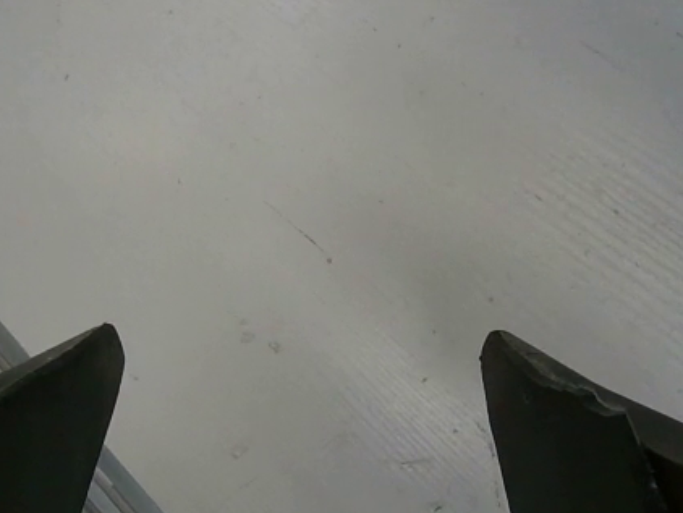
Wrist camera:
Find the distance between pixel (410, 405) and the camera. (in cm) Seen from the camera, pixel (410, 405) lies at a depth of 27.0 cm.
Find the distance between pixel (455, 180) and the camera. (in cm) Seen from the camera, pixel (455, 180) lies at a depth of 26.7 cm.
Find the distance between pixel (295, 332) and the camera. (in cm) Seen from the camera, pixel (295, 332) lies at a depth of 29.0 cm.
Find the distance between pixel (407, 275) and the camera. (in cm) Seen from the camera, pixel (407, 275) lies at a depth of 27.3 cm.
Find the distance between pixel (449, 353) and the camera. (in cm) Seen from the camera, pixel (449, 353) lies at a depth of 26.6 cm.
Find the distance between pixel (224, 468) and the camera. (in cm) Seen from the camera, pixel (224, 468) lies at a depth of 30.1 cm.
